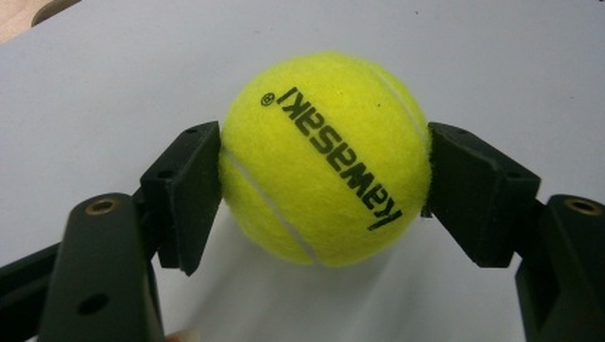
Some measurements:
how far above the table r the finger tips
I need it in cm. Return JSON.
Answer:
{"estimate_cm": 3.0}
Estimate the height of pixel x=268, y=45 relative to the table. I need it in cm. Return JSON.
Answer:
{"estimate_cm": 0.0}
